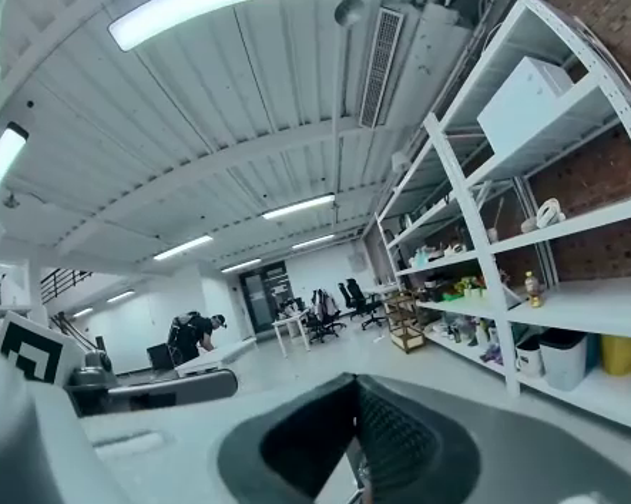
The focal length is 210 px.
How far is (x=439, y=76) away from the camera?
138.9 cm

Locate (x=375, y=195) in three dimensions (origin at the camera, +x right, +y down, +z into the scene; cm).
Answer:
(126.9, -124.2, 446.2)

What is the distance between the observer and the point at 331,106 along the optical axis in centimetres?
206.7

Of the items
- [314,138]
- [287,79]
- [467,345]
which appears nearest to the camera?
[467,345]

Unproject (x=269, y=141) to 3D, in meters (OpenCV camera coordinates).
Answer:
(-0.524, -1.203, 2.254)

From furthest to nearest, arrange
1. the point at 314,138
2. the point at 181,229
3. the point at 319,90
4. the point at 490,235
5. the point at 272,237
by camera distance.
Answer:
the point at 272,237 → the point at 181,229 → the point at 314,138 → the point at 319,90 → the point at 490,235

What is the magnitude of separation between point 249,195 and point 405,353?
10.690 feet

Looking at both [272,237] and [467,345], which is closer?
[467,345]

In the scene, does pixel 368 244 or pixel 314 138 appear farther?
pixel 368 244

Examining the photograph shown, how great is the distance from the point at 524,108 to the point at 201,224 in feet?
14.465

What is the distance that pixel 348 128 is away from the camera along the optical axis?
2.214 meters

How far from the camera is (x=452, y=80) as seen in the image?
1343 millimetres

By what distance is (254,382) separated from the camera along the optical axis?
10.130ft

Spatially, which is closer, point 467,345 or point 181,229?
point 467,345

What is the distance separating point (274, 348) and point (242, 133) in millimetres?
4896

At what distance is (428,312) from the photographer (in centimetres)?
247.7

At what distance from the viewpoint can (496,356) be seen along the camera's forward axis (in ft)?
3.447

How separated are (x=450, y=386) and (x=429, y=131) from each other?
1946mm

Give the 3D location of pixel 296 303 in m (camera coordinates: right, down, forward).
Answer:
(-0.475, 1.274, 5.222)

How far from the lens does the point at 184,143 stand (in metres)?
2.028

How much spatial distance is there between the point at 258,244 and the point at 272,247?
0.411 m

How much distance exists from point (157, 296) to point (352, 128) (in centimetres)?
582.6

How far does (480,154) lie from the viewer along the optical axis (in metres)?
1.441
